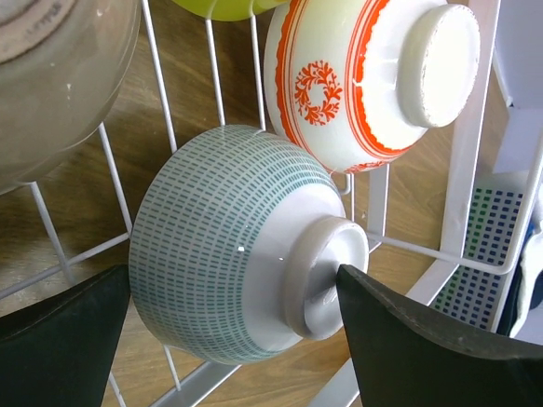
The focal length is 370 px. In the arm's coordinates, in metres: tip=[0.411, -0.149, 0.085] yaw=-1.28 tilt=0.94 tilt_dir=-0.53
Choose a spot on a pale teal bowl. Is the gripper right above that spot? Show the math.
Pale teal bowl: pixel (226, 247)
Where the gripper would land: (231, 273)
Offset right in the picture ≈ -0.016 m
Offset up in the picture ≈ 0.019 m
Picture right, in the arm's axes = (cos(yaw), sin(yaw)) = (cos(-1.28), sin(-1.28)) = (0.287, -0.958)
Picture up, in the arm's axes = (-sin(yaw), cos(yaw)) = (0.958, 0.287)
Move = offset right · picture right + offset up · picture up = -0.016 · (0.287, -0.958) + 0.019 · (0.958, 0.287) = (0.014, 0.021) m
New position = tip + move = (0.411, -0.149) + (0.014, 0.021) = (0.425, -0.128) m
Length of the move = √(0.014² + 0.021²) = 0.025 m
Lined up (within 0.02 m)? 0.025 ≥ 0.02, so no
